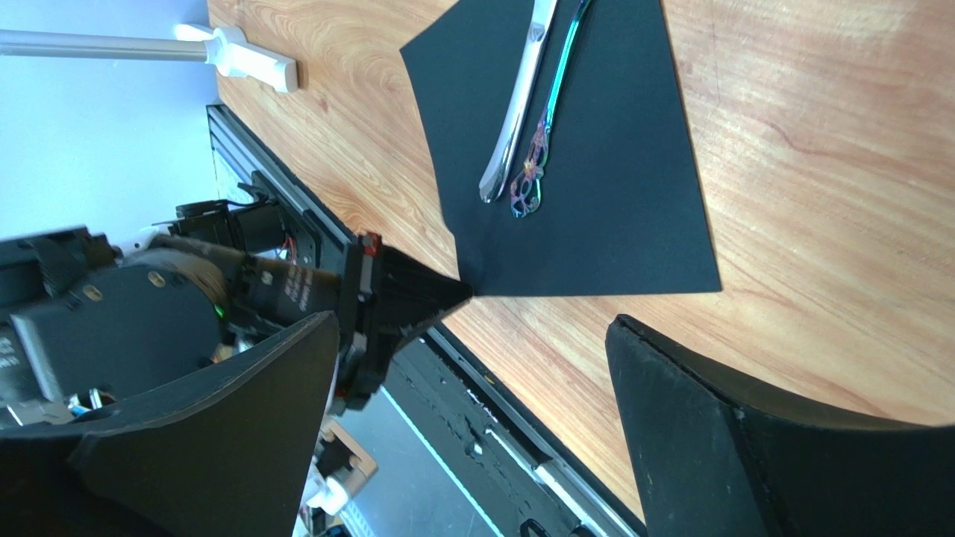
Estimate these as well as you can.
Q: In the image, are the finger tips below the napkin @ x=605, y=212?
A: yes
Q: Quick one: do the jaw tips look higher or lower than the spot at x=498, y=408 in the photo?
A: higher
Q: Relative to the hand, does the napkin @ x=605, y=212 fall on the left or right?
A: right
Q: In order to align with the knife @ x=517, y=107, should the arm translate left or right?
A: right
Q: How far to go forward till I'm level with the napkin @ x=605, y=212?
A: 11.4 centimetres
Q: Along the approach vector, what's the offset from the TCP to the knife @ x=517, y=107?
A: 17.8 centimetres
